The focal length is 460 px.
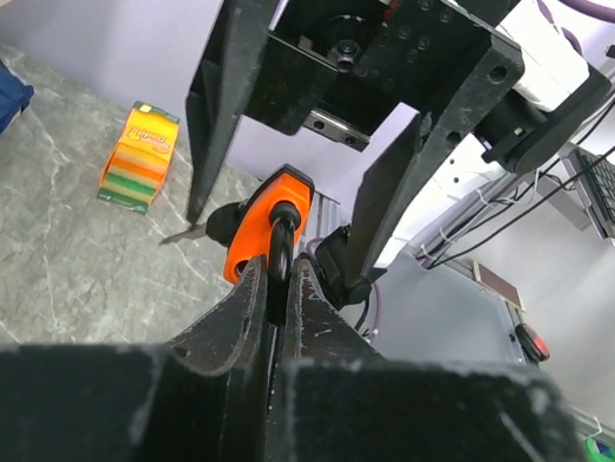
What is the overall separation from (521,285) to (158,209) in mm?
891

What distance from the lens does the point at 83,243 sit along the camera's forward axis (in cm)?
55.7

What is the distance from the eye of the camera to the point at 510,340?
3.114 ft

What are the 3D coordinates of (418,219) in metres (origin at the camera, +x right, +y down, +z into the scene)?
(0.129, -0.014, 0.541)

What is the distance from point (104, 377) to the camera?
1.32 inches

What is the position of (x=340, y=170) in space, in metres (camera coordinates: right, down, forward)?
(0.063, -0.116, 0.884)

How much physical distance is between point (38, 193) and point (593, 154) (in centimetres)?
80.9

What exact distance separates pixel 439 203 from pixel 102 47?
0.606m

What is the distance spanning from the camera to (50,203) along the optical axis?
22.38 inches

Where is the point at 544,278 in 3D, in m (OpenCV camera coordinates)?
(0.574, 0.114, 1.121)

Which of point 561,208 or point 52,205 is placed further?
point 561,208

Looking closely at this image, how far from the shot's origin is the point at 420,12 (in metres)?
0.187

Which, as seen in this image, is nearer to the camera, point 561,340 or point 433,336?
point 433,336

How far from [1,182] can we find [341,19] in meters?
0.520

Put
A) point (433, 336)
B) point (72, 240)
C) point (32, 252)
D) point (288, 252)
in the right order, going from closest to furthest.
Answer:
point (288, 252), point (32, 252), point (72, 240), point (433, 336)

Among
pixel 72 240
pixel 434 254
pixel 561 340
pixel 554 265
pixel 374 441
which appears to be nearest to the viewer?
pixel 374 441

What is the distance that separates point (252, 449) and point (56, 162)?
65.3 centimetres

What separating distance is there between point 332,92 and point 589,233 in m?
1.016

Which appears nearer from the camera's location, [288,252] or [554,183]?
[288,252]

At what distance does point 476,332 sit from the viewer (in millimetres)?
900

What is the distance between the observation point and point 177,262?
61.7 centimetres

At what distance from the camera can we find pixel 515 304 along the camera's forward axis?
106.7 cm

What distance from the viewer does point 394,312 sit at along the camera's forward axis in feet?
2.625
